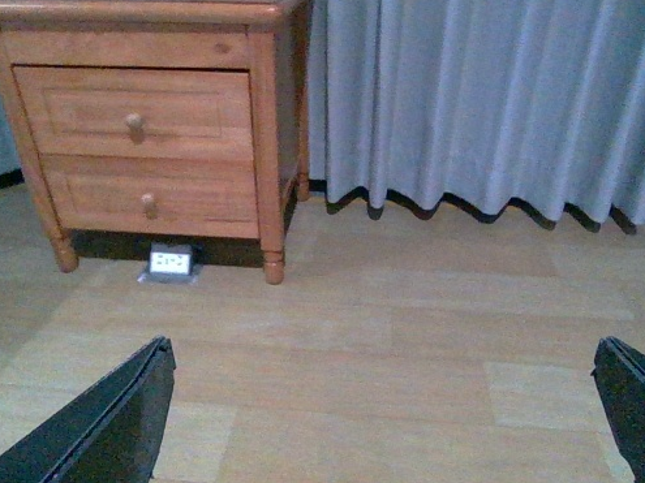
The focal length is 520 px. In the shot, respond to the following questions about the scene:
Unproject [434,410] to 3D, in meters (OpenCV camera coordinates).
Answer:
(0.164, 0.248, 0.754)

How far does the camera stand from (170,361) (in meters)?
0.10

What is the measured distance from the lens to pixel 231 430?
0.73m

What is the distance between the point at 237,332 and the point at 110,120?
40.7 cm

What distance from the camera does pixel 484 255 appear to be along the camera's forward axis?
1099 mm

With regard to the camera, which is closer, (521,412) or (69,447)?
(69,447)

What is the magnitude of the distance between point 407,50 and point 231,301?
592 millimetres

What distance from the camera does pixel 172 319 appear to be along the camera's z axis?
0.94 m

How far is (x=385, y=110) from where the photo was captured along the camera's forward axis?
1.04 m

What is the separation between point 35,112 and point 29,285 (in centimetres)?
36.0

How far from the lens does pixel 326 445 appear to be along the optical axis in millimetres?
702

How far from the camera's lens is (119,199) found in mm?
909

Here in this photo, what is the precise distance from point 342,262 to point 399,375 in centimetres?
32.6

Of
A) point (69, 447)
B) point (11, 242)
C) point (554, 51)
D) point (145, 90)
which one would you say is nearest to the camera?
point (69, 447)

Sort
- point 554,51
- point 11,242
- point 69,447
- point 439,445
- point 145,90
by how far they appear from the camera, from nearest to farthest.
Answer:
point 69,447 → point 439,445 → point 145,90 → point 554,51 → point 11,242

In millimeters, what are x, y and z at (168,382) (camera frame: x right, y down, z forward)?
(-29, 27, 100)

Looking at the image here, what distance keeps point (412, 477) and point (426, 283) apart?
43.4 cm

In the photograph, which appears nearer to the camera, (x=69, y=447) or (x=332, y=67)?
(x=69, y=447)

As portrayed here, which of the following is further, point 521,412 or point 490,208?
point 490,208

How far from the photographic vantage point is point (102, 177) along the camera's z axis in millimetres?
889

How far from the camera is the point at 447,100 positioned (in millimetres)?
1032

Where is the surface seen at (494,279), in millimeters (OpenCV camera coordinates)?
(346, 76, 1033)

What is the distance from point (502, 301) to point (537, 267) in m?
0.15
